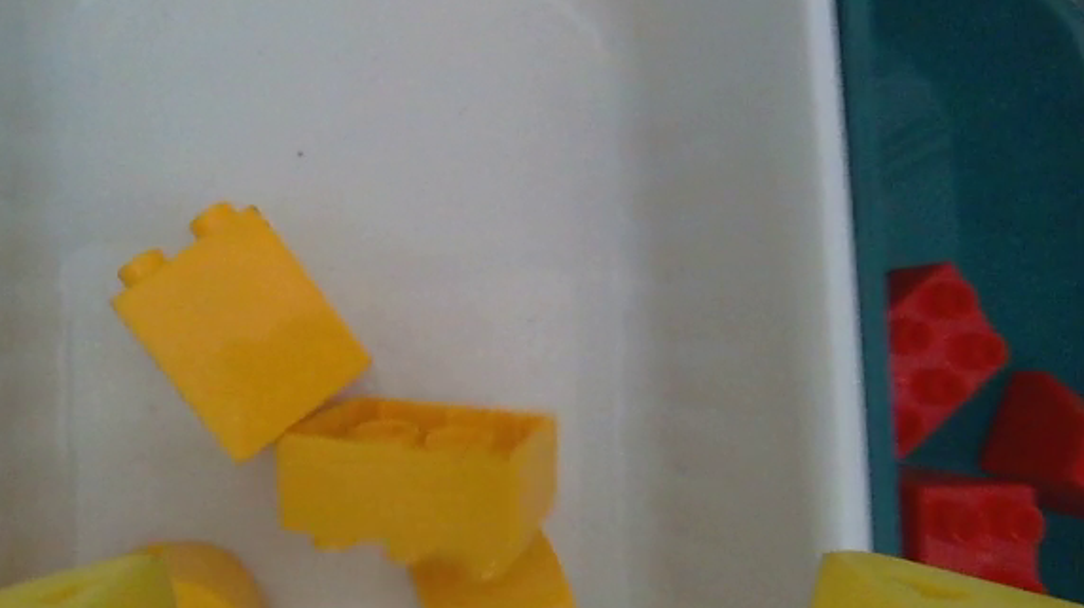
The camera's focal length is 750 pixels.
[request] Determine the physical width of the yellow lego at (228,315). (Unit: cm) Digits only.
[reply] 3.1
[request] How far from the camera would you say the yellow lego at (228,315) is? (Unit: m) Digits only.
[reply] 0.138
